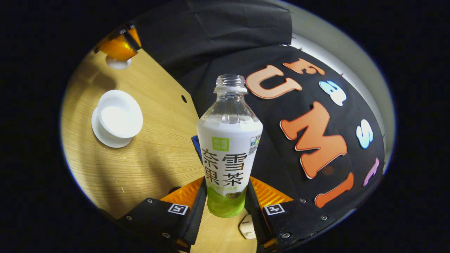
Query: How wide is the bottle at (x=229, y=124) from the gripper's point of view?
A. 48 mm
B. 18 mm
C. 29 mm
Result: A.
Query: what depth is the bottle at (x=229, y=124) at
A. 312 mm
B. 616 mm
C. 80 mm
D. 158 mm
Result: C.
